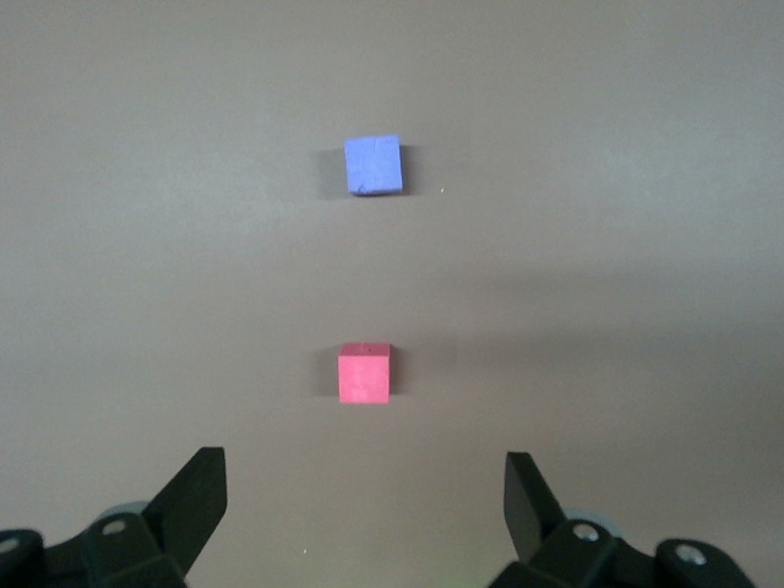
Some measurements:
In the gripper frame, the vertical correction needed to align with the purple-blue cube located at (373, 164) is 0.18m up.
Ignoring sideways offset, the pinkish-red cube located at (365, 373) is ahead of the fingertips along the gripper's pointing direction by 0.40m.
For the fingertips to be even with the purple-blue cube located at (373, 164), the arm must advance 0.39m.
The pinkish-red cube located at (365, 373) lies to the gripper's left.
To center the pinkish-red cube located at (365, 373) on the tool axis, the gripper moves 0.03m left and 0.06m down.
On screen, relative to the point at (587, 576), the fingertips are higher.
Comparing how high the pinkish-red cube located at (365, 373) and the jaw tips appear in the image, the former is higher.
